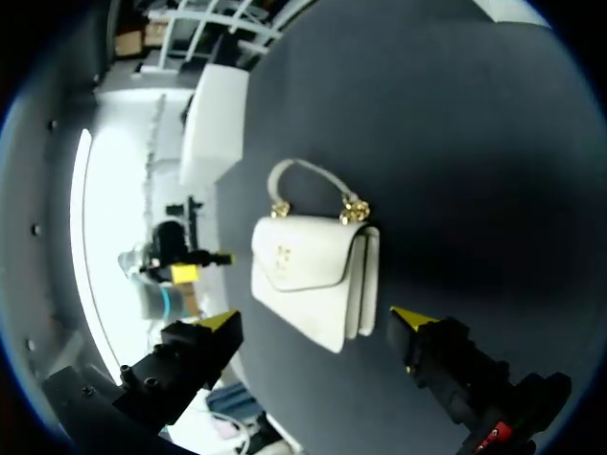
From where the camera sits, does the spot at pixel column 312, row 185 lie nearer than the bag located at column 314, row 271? no
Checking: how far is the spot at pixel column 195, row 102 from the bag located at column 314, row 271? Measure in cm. 61.9 cm
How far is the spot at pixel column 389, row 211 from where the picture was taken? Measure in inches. 7.6 in
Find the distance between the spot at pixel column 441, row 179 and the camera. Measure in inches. 5.8 in
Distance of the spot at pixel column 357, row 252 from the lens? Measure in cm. 18.5 cm
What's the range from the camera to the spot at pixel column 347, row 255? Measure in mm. 172 mm
